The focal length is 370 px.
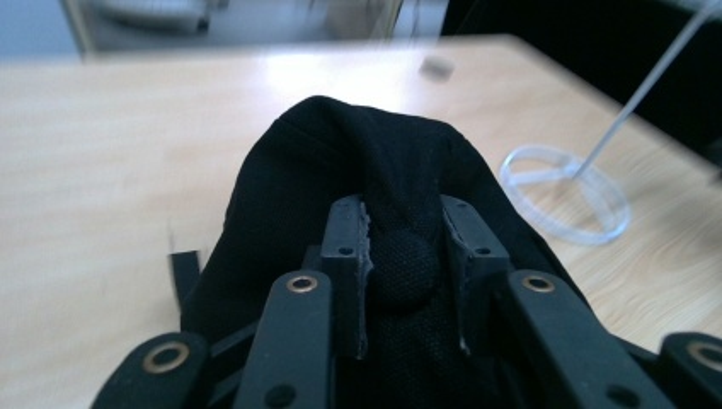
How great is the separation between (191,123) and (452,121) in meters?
0.298

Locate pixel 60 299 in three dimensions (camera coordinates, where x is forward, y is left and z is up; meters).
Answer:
(0.224, 0.184, -0.058)

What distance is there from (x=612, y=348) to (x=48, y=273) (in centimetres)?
29.7

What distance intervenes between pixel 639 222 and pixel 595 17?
0.831m

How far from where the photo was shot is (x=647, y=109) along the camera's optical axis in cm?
87.1

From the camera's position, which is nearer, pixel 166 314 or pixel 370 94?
pixel 166 314

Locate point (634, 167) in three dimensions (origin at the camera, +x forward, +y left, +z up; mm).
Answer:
(469, -349, 47)

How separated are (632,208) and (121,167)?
51.0 centimetres

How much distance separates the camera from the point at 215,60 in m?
0.453

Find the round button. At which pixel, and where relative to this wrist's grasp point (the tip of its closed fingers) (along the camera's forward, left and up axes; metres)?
(402, 264), offset (-0.026, 0.000, -0.007)

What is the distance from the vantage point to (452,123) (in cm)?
45.7

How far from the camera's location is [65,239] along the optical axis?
0.252m

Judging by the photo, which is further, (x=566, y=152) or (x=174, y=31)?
(x=174, y=31)

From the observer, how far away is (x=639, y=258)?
0.352m

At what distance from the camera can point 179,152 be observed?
331 mm

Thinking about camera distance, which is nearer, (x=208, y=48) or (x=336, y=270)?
(x=336, y=270)

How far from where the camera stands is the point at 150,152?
0.324 meters

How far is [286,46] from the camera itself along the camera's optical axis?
1.770 meters
